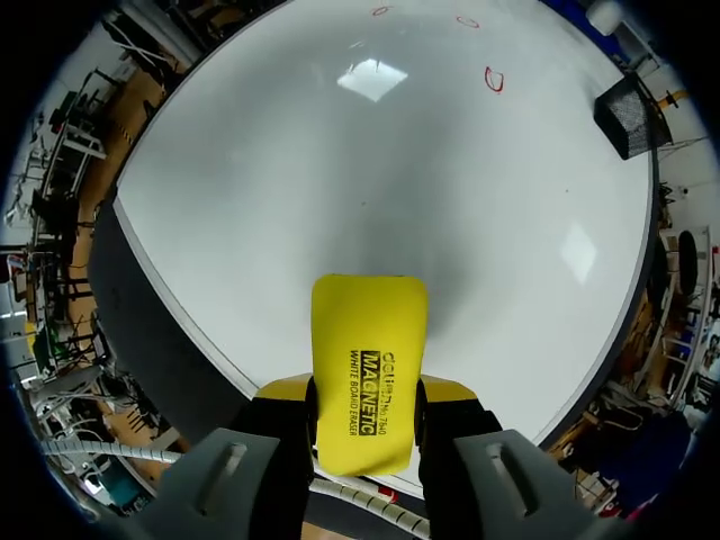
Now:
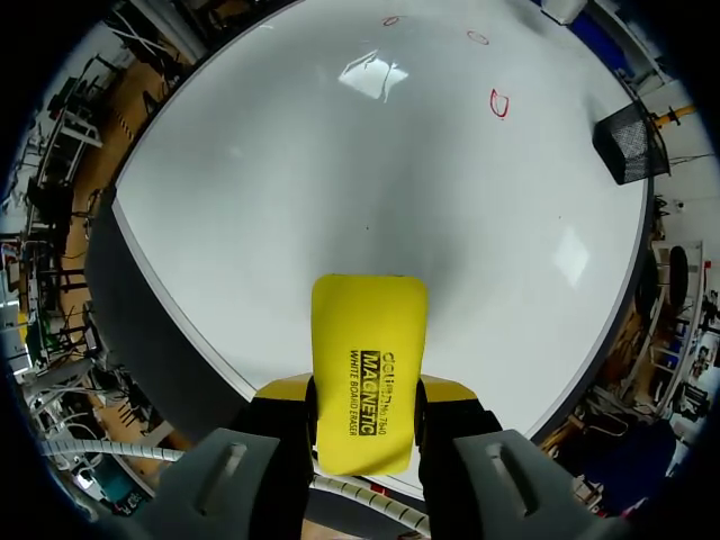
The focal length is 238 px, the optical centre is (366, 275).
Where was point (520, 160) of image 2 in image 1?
[520, 132]
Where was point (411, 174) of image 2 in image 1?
[407, 147]
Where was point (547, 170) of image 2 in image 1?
[549, 142]
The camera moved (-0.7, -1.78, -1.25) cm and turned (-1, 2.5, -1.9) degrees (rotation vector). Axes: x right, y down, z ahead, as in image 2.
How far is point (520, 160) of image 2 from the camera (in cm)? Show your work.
Match in image 1: (520, 132)
Lens distortion: too large to triangulate
Depth ≈ 15.7 cm
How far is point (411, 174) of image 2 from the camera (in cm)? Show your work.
Match in image 1: (407, 147)
Lens distortion: too large to triangulate
Depth ≈ 15.9 cm
